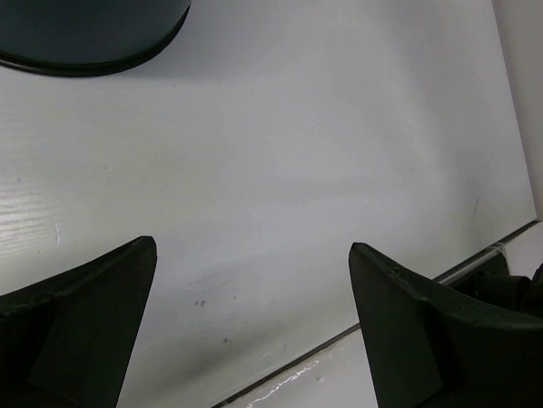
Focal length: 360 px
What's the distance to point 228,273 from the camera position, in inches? 11.8
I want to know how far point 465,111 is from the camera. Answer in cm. 57.2
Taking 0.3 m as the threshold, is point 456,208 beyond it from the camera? Yep
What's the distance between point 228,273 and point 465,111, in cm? 48.7
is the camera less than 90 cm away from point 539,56 Yep
